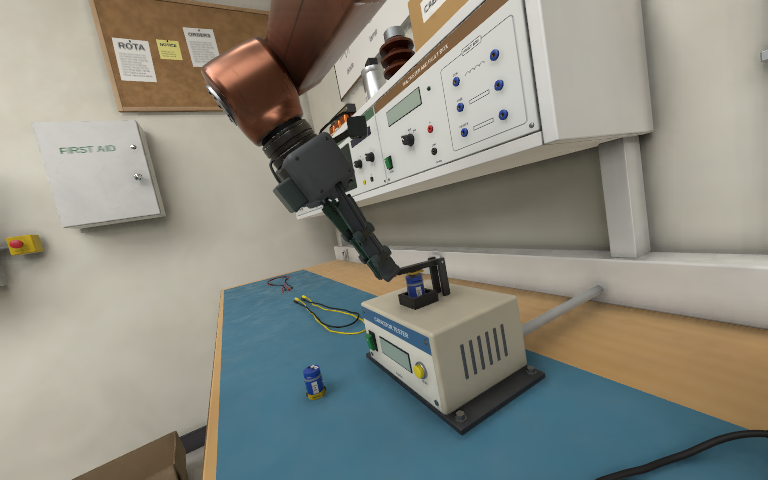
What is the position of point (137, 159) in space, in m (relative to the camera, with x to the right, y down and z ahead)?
(-1.189, -0.388, 1.427)

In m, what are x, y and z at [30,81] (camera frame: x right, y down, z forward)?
(-1.630, -0.731, 1.363)

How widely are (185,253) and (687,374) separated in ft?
6.401

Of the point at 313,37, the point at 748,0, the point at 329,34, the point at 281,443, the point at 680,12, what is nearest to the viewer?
the point at 329,34

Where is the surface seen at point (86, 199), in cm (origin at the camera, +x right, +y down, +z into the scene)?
(-134.9, -18.4, 134.0)

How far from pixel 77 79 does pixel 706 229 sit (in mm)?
2355

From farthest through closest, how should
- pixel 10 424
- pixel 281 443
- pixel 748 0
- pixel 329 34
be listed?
pixel 10 424 → pixel 748 0 → pixel 281 443 → pixel 329 34

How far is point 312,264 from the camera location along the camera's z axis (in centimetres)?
197.4

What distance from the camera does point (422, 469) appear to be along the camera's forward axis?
289 millimetres

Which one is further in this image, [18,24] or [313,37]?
[18,24]

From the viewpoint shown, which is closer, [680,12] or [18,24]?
[680,12]

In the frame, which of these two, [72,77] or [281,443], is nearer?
[281,443]

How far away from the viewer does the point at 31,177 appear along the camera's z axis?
1.363 metres

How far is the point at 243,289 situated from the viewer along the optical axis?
1498mm

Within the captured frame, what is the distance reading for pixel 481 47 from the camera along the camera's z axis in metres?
0.441

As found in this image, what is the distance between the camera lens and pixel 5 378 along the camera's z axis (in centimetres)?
132.2

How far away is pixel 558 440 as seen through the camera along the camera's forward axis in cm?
29.2

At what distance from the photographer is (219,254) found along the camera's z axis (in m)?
1.719

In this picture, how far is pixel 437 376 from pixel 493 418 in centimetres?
7.9

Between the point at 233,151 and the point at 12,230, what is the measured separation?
101.2 cm

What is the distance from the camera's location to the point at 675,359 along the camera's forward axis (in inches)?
14.80

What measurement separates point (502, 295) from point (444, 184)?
0.575m

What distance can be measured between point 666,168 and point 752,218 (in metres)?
0.128
